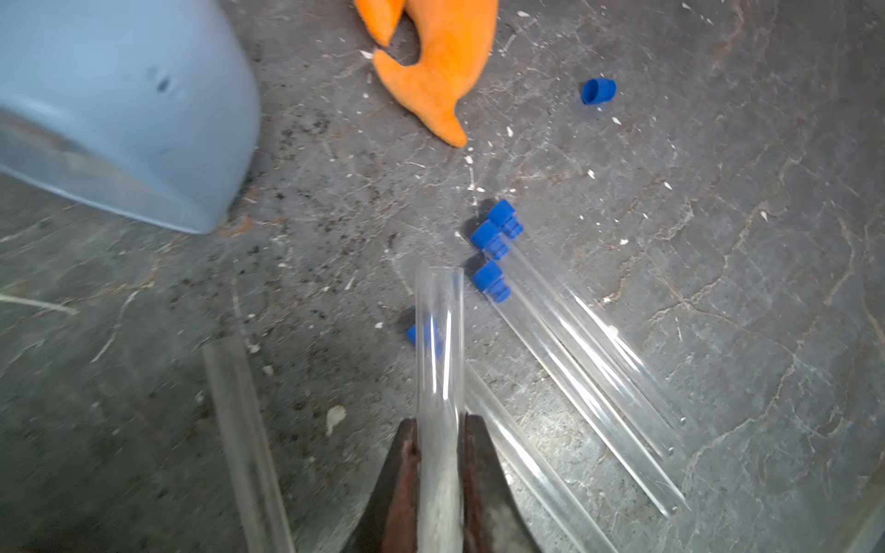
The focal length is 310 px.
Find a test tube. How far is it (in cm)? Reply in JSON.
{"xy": [505, 294], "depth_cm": 16.8}
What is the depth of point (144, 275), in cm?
15.1
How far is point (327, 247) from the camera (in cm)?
16.9
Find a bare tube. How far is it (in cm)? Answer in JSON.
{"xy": [244, 438], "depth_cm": 14.1}
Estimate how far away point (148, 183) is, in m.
0.102
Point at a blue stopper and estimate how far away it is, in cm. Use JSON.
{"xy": [600, 89], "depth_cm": 21.4}
